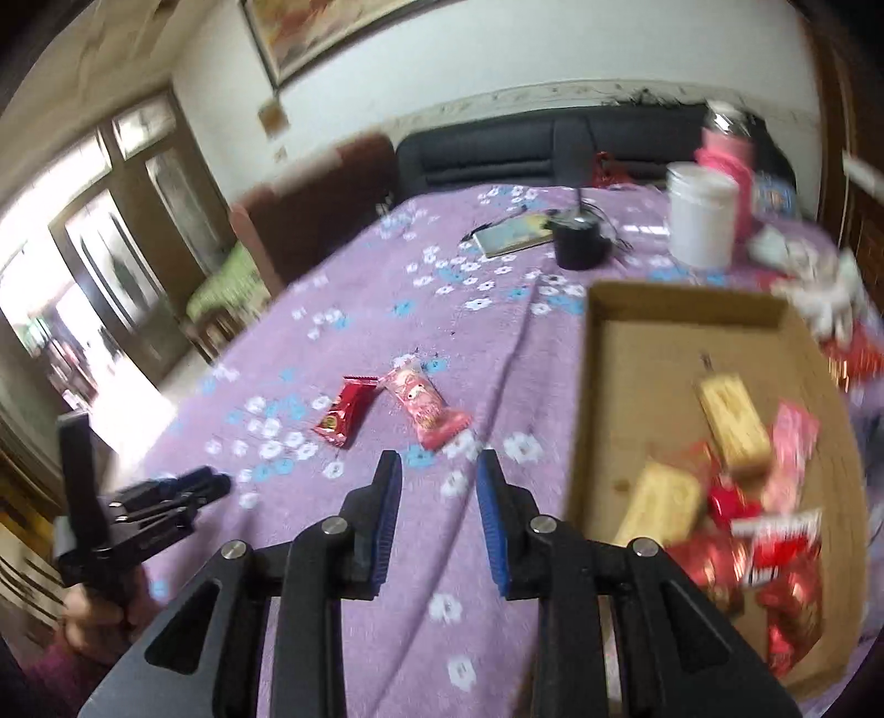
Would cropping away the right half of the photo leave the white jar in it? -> no
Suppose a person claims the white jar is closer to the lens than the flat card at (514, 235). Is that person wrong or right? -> right
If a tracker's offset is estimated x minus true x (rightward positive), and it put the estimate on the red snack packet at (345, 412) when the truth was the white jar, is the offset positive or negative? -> negative
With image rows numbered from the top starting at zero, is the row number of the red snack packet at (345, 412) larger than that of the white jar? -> yes
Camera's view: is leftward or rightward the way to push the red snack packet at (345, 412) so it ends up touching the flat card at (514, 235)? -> rightward
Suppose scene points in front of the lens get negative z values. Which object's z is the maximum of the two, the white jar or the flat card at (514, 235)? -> the white jar
